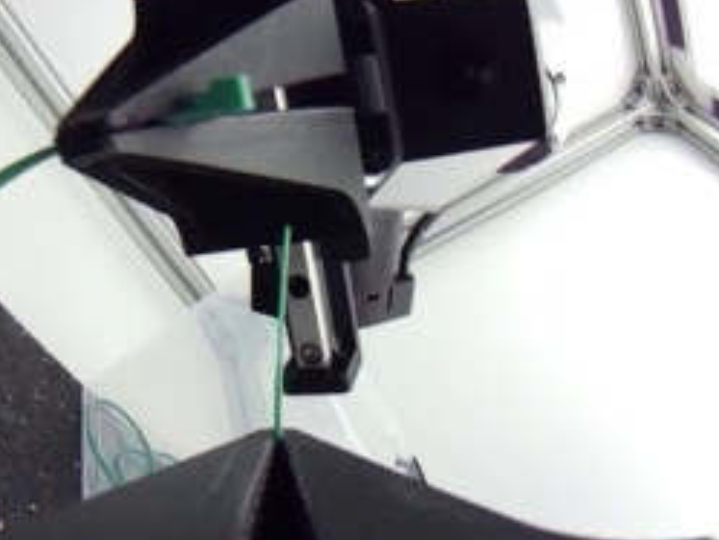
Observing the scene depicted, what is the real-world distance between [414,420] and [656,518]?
309 millimetres

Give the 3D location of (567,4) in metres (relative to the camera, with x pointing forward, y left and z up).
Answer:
(0.810, -0.289, 0.356)

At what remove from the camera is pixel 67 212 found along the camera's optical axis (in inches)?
24.13

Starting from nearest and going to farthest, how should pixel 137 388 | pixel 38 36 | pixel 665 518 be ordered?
pixel 137 388 → pixel 665 518 → pixel 38 36

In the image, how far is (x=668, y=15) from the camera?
0.835m

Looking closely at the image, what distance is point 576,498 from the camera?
2.034ft

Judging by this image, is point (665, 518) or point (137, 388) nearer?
point (137, 388)

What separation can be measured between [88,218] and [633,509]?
0.643 m

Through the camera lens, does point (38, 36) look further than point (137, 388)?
Yes

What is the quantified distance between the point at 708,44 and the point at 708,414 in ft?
1.646

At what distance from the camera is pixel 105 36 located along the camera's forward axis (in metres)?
0.666

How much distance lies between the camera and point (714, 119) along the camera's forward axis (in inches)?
33.42

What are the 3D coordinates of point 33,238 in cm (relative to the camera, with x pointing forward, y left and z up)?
(51.1, 27.6, 2.7)

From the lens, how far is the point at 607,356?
2.369ft

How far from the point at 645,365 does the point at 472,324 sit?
233 millimetres

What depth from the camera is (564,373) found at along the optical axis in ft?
2.393

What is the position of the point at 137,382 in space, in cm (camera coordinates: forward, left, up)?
(43.0, 15.2, -7.8)

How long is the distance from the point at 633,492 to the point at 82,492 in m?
0.513

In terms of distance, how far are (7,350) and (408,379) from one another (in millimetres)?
532

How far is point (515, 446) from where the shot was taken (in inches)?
27.11

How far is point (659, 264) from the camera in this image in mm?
778

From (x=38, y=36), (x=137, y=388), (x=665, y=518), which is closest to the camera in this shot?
(x=137, y=388)

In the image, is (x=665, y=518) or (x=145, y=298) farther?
(x=145, y=298)
